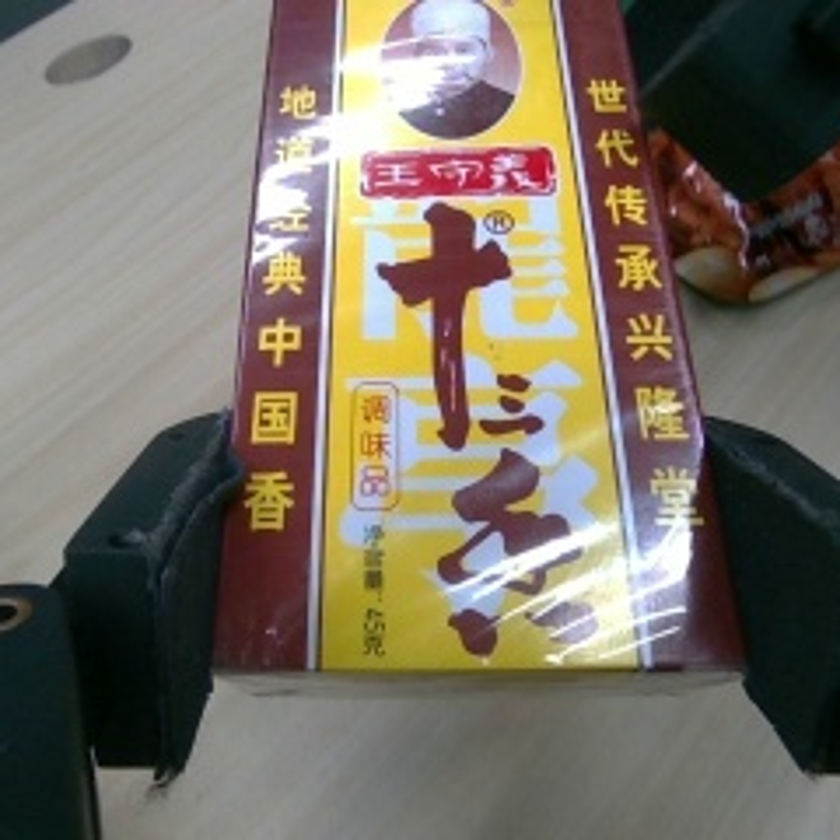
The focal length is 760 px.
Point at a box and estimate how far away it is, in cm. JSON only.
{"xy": [474, 533], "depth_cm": 7.7}
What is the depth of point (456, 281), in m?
0.09
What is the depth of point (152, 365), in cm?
24.7
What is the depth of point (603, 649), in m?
0.07
